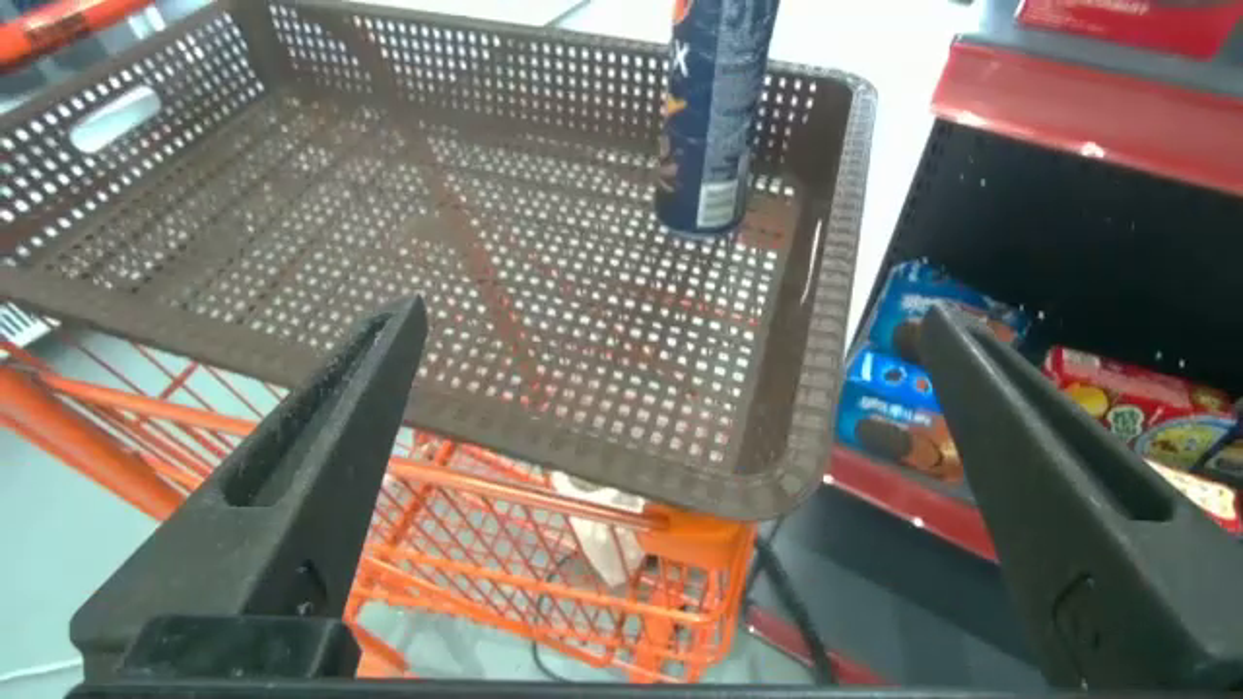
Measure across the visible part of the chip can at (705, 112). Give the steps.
Actual size ≈ 5.6 cm
Edge pixels: (662, 106), (756, 121)
Apparent size = √((756 - 662)² + (121 - 106)²) = 95 px
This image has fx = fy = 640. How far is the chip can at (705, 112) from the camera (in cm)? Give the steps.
Distance from the camera = focal length · actual size / apparent size = 640 · 5.6 / 95 = 37.7 cm
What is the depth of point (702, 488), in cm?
25.0
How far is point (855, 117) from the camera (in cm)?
40.3
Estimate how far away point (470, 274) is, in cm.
41.3
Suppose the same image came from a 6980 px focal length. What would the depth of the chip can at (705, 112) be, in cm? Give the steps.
Distance from the camera = focal length · actual size / apparent size = 6980 · 5.6 / 95 = 411.5 cm
